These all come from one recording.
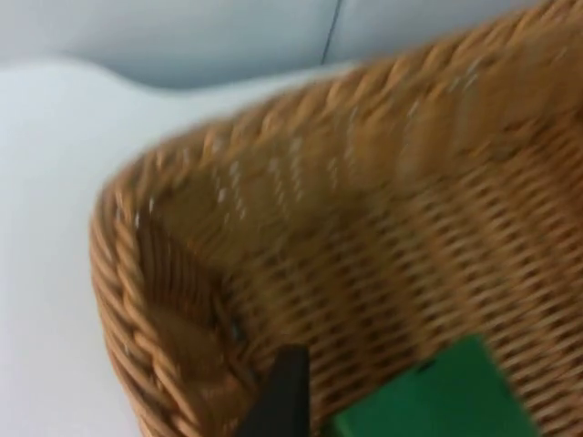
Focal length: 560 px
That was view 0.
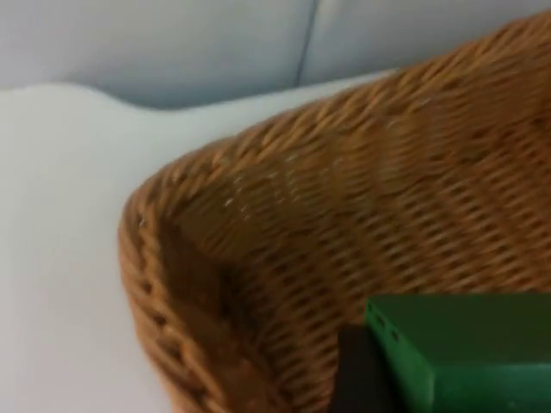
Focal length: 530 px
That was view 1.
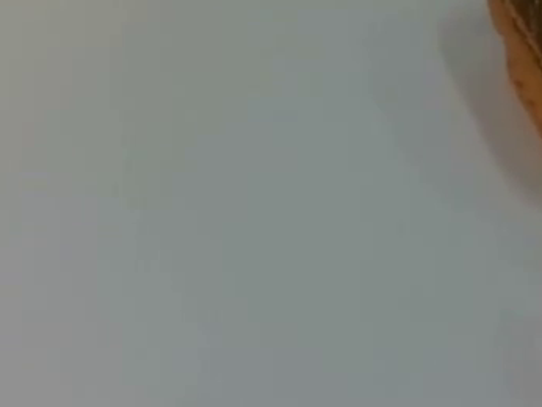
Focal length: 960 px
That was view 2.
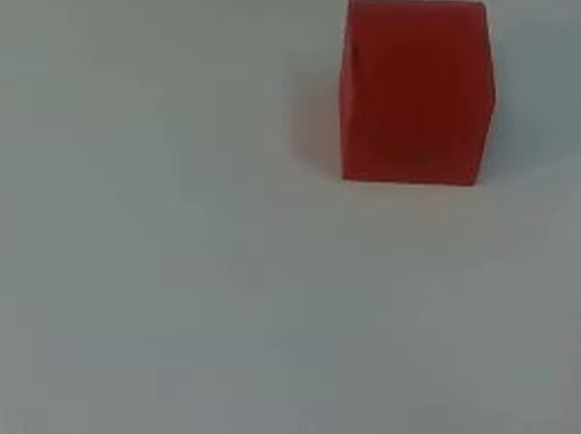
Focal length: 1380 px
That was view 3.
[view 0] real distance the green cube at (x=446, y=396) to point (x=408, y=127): 0.094 m
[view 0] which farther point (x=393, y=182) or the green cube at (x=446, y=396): point (x=393, y=182)
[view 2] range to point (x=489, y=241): 0.581 m
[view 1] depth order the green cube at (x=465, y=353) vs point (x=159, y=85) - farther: point (x=159, y=85)
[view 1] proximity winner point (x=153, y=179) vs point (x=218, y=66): point (x=153, y=179)
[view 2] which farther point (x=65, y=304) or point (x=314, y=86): point (x=314, y=86)
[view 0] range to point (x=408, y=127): 0.202 m
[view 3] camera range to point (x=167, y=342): 0.464 m
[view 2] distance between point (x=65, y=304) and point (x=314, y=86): 0.241 m
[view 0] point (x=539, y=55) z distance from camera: 0.207 m
